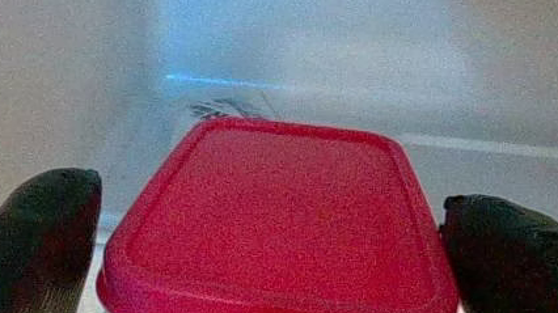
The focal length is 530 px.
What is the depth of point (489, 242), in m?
0.082
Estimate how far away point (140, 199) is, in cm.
10.3
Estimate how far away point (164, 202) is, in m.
0.103
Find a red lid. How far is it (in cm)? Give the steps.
Position in the image: (278, 229)
Opposite edges: (125, 218), (445, 259)
Apparent size = sqrt((445 - 125)^2 + (259 - 218)^2) = 323 px
True size: about 5.8 cm
Distance from the camera = focal length * true size / apparent size = 530 * 5.8 / 323 = 9.5 cm
